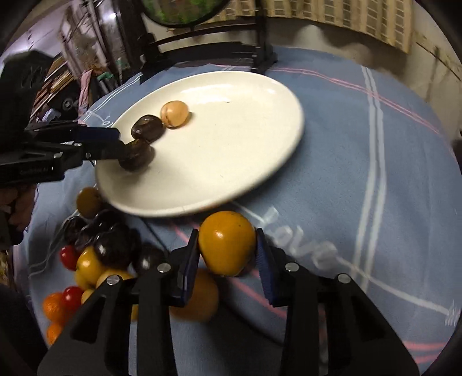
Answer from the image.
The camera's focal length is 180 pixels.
the orange fruit breadth: 36 millimetres
shallower of the blue cloth and the orange fruit: The orange fruit
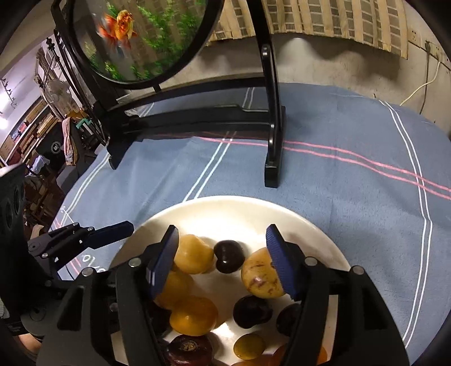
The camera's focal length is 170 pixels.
the dark fruit breadth: 25 millimetres
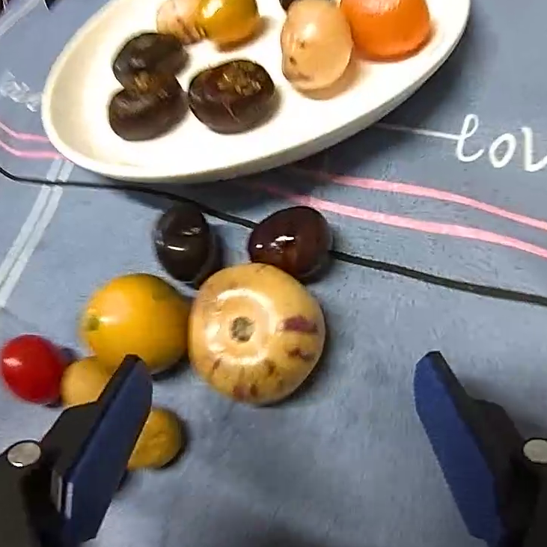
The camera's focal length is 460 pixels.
the pale round fruit breadth: 45 millimetres
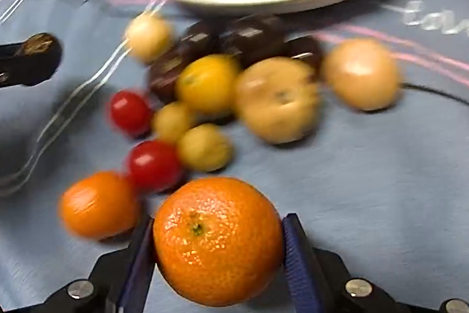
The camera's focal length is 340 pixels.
the mandarin breadth: 42 millimetres
